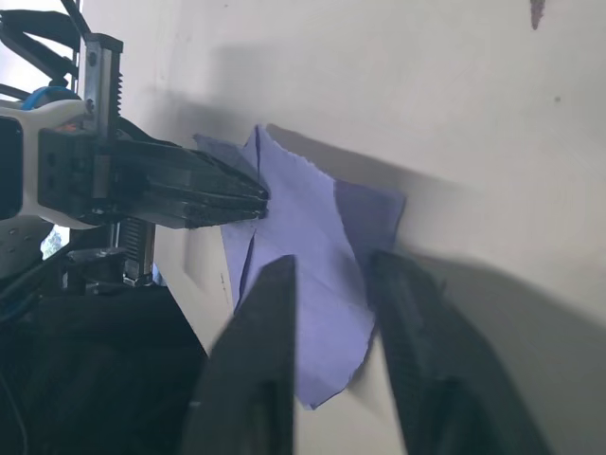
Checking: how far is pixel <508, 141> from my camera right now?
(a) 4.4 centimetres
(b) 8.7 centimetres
(b) 8.7 centimetres
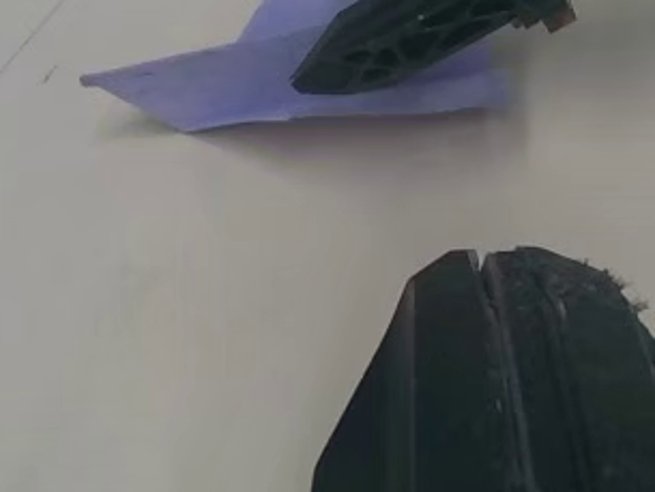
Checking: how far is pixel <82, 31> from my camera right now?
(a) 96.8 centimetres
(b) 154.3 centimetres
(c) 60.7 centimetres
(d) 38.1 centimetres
(d) 38.1 centimetres
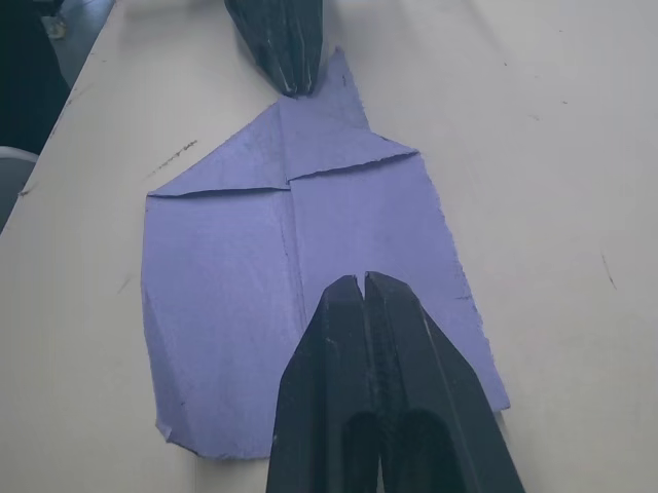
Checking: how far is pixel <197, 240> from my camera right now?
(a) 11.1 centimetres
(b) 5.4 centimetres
(a) 11.1 centimetres
